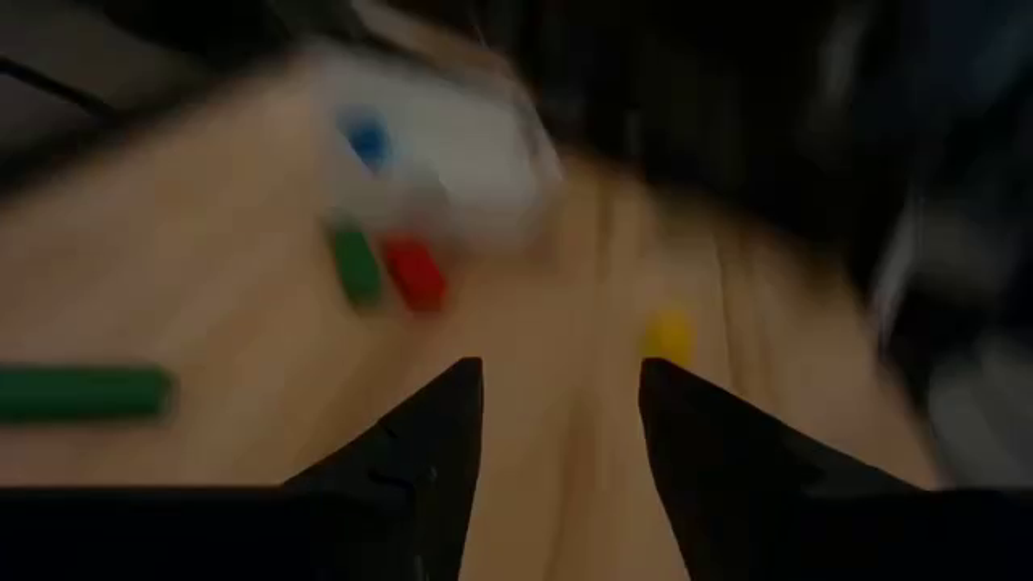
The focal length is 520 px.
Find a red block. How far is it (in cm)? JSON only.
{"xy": [417, 276], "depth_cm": 38.4}
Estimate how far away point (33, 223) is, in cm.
31.9
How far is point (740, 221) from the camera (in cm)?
68.5
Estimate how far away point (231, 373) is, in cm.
29.6
